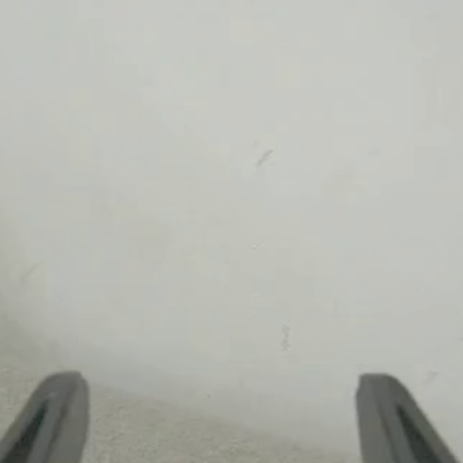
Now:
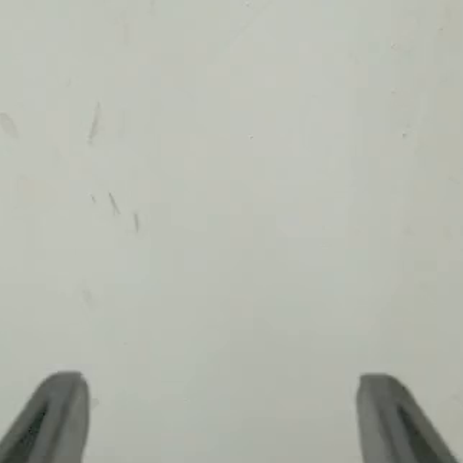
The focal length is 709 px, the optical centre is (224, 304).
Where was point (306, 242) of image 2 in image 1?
out of view
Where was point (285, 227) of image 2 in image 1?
out of view
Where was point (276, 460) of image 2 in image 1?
out of view
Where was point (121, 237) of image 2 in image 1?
out of view
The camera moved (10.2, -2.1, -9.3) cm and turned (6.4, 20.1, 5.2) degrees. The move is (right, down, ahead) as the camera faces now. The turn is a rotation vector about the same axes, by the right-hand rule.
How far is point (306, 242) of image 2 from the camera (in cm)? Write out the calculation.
In image 1: out of view, so can't triangulate
Depth by eye ≈ 51.1 cm
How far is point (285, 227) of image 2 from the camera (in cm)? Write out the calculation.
In image 1: out of view, so can't triangulate
Depth by eye ≈ 50.9 cm
